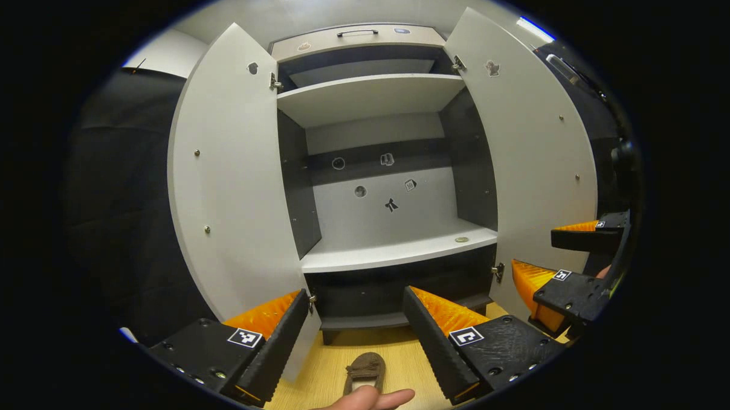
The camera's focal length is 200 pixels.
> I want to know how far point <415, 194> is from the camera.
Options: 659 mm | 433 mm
659 mm
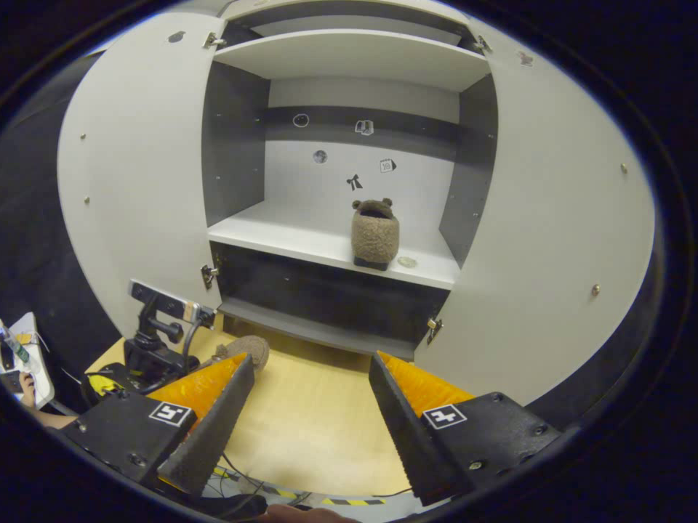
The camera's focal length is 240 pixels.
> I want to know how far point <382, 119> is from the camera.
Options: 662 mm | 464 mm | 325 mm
464 mm
